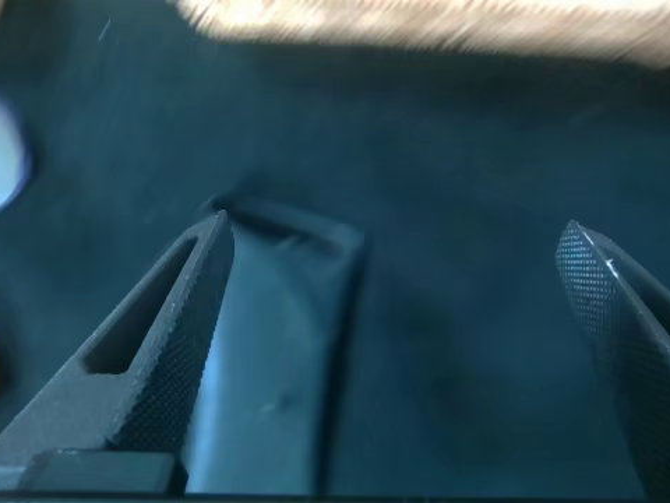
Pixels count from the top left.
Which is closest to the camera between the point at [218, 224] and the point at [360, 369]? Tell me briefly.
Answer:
The point at [218, 224] is closer to the camera.
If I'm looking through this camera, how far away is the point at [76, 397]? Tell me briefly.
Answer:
Somewhere near 7.5 cm.
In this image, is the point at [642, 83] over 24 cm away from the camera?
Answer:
no
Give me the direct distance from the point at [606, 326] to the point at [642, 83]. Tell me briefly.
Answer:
I'd say 13.3 cm.
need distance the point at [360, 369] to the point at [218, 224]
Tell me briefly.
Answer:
The distance is about 13.6 cm.
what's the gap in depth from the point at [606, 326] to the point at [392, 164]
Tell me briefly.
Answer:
Approximately 10.8 cm.
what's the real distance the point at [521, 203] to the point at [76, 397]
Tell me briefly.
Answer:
Straight line: 18.2 cm.
